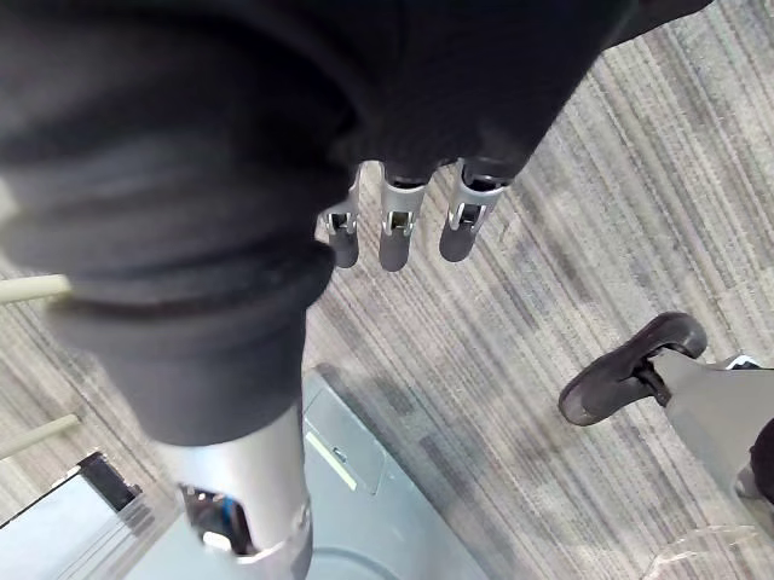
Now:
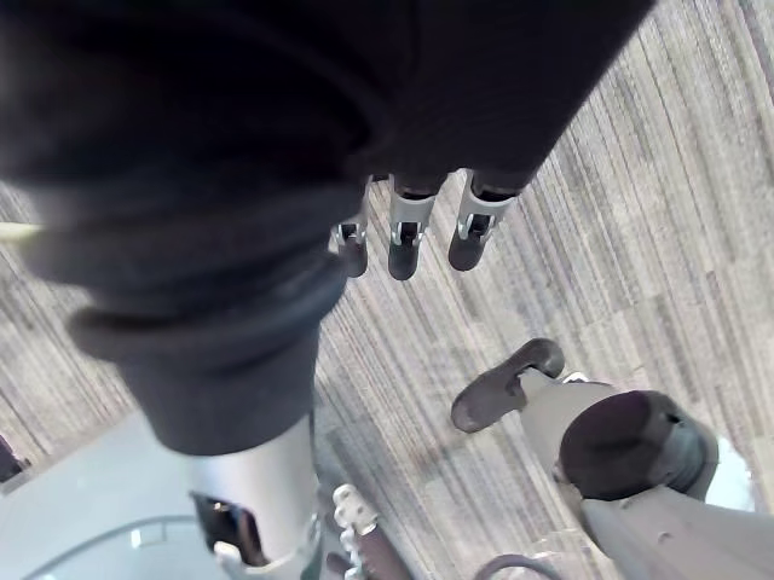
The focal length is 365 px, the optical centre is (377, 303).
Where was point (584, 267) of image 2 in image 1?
[720, 220]
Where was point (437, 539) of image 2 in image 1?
[555, 544]
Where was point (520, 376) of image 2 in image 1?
[652, 359]
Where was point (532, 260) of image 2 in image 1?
[653, 221]
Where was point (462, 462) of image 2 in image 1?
[579, 461]
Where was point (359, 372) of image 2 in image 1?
[452, 372]
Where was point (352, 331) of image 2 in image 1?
[439, 330]
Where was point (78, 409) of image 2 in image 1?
hidden
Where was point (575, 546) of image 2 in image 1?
[720, 544]
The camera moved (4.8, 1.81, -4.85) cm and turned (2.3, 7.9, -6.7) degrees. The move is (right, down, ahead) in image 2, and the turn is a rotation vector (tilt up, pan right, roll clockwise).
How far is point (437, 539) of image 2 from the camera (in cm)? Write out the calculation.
Match in image 1: (555, 544)
Lens distortion: small
Corrected for the turn = (555, 544) rotated by (-2.3, -7.9, 6.7) degrees = (472, 569)
Shift in x = 472 - 437 = 35 px
Pixels from centre = 472 - 377 = 95 px
Depth = (focal length * move right - pixels from centre * move ahead) / shift = (365 * 4.8 - 95 * (-4.85)) / 35 = (1752 - (-460.75)) / 35 = 2212.75 / 35 = 63.2 cm
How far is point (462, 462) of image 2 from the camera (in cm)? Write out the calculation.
Match in image 1: (579, 461)
Lens distortion: small
Corrected for the turn = (579, 461) rotated by (-2.3, -7.9, 6.7) degrees = (501, 487)
Shift in x = 501 - 462 = 39 px
Pixels from centre = 501 - 377 = 124 px
Depth = (focal length * move right - pixels from centre * move ahead) / shift = (365 * 4.8 - 124 * (-4.85)) / 39 = (1752 - (-601.4)) / 39 = 2353.4 / 39 = 60.3 cm
